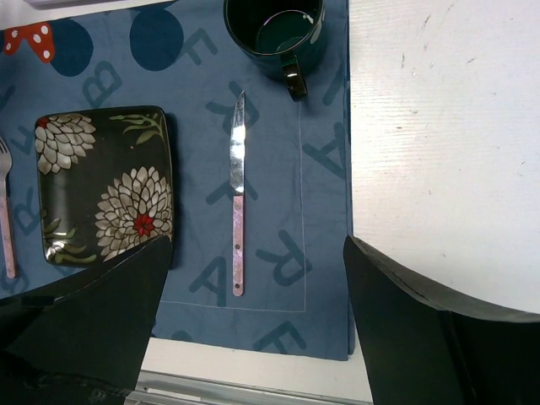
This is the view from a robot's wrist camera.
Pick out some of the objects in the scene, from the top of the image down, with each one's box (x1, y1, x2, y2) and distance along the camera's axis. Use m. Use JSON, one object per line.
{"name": "dark green mug", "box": [224, 0, 327, 100], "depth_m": 0.357}
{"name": "blue cloth placemat", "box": [0, 0, 351, 360], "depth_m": 0.391}
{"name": "knife with pink handle", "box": [230, 91, 246, 296], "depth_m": 0.379}
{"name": "black floral square plate", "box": [35, 106, 174, 267], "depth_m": 0.416}
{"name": "knife with pink handle", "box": [0, 138, 17, 278], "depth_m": 0.456}

